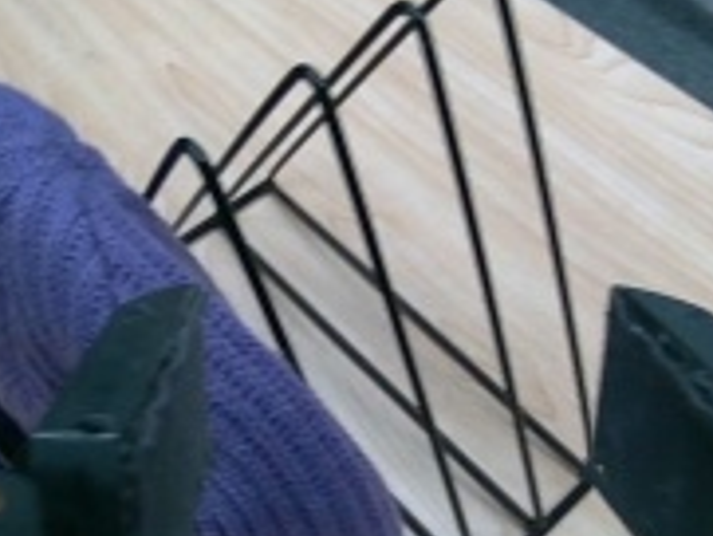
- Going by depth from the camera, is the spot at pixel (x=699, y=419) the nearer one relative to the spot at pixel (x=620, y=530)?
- yes
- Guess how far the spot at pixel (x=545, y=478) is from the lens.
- 32.2 cm
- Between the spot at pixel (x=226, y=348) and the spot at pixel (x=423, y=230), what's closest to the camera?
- the spot at pixel (x=226, y=348)
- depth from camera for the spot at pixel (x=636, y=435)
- 9.1 cm
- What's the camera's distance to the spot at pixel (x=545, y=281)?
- 37.1 cm
